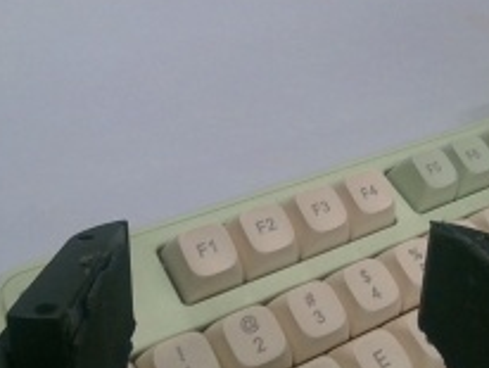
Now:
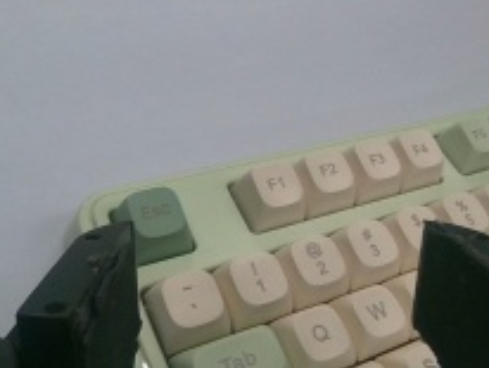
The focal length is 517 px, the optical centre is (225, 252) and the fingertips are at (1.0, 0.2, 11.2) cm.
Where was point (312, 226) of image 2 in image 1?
[251, 290]
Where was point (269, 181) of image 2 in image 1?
[198, 247]
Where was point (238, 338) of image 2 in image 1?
out of view
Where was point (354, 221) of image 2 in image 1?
[299, 281]
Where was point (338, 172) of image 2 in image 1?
[277, 227]
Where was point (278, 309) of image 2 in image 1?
out of view
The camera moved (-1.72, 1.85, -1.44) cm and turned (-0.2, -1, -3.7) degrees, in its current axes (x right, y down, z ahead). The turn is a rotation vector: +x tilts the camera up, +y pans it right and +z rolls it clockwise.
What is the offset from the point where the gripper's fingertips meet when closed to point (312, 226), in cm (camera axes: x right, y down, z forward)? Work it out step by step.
Match in image 1: (251, 290)
Lens distortion: small
With the camera's turn undone = (251, 290) rotated by (0.2, 1, 3.7) degrees = (258, 290)
Parallax in y = 290 − 226 = 64 px
Pixels from centre = 290 − 252 = 38 px
Depth = (focal length × move down − pixels from centre × move ahead) / parallax = (517 × 1.85 − 38 × (-1.44)) / 64 = (956.45 − (-54.72)) / 64 = 1011.17 / 64 = 15.8 cm
Right of the camera = (x − centre x) × depth / focal length = (312 − 225) × 15.8 / 517 = 2.7 cm
Down from the camera = (y − centre y) × depth / focal length = (226 − 252) × 15.8 / 517 = -0.8 cm
From the fingertips = (right, down, depth) − fingertips = (2.7, -0.8, 15.8) − (1.0, 0.2, 11.2) = (1.7, -1.0, 4.6) cm
Between the fingers? no
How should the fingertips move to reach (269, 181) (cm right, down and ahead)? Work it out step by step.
Match in image 1: (198, 247)
Lens distortion: small
With the camera's turn undone = (198, 247) rotated by (0.2, 1, 3.7) degrees = (207, 244)
Parallax in y = 244 − 181 = 63 px
Pixels from centre = 244 − 252 = -8 px
Depth = (focal length × move down − pixels from centre × move ahead) / parallax = (517 × 1.85 − (-8) × (-1.44)) / 63 = (956.45 − 11.52) / 63 = 944.93 / 63 = 15.0 cm
Right of the camera = (x − centre x) × depth / focal length = (269 − 225) × 15.0 / 517 = 1.3 cm
Down from the camera = (y − centre y) × depth / focal length = (181 − 252) × 15.0 / 517 = -2.1 cm
From the fingertips = (right, down, depth) − fingertips = (1.3, -2.1, 15.0) − (1.0, 0.2, 11.2) = (0.3, -2.3, 3.8) cm
Between the fingers? no
